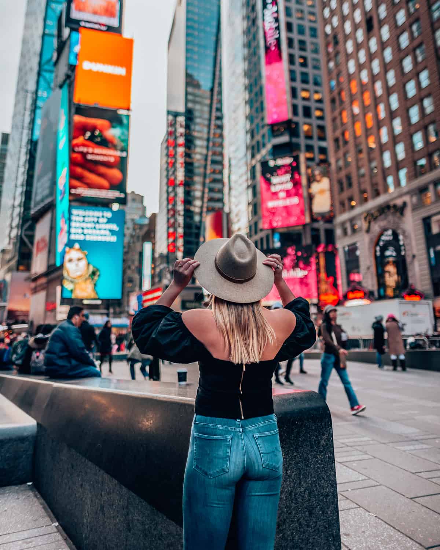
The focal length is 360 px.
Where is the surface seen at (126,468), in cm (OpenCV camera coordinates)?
(-65, 135, 249)

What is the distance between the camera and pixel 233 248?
66.9 inches

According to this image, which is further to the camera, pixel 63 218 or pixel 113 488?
pixel 63 218

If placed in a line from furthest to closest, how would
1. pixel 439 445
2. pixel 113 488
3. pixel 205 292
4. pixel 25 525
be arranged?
pixel 439 445 > pixel 25 525 > pixel 113 488 > pixel 205 292

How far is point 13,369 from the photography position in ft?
30.8

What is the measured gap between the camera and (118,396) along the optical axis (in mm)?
2840

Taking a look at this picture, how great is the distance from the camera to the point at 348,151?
50750mm

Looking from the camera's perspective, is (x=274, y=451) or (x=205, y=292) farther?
(x=205, y=292)

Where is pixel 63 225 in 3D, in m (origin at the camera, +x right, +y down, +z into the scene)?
(-11.39, -3.60, 26.19)

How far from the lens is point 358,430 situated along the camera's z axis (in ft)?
18.8

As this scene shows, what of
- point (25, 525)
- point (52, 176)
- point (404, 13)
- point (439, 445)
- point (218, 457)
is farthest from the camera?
point (404, 13)

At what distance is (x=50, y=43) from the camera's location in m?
64.1

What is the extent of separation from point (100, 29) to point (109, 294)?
22350mm

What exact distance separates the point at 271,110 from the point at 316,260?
1878 cm

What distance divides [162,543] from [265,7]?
1944 inches

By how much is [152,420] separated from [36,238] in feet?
135

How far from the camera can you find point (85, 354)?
5129mm

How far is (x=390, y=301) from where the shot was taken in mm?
22969

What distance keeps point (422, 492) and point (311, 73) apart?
84974 millimetres

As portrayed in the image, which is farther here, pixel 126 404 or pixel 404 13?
pixel 404 13

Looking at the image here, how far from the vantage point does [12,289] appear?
4700cm

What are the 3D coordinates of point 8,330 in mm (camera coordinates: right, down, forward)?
(-14176, 3701, 24062)

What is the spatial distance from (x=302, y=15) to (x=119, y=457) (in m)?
94.4
